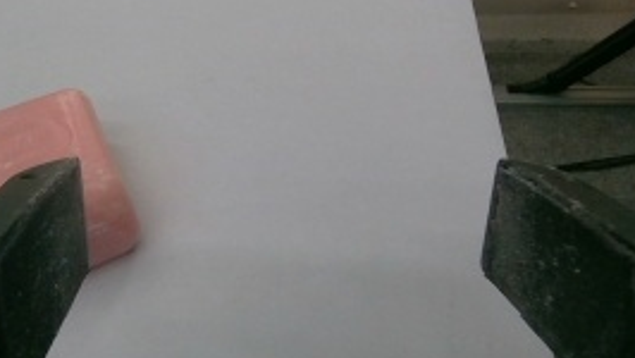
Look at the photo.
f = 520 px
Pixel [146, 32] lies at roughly 29 cm from the camera.
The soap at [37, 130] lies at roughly 17 cm from the camera.
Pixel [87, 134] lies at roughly 16 cm from the camera.
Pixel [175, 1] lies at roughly 32 cm from the camera.
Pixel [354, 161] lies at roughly 19 cm from the camera.
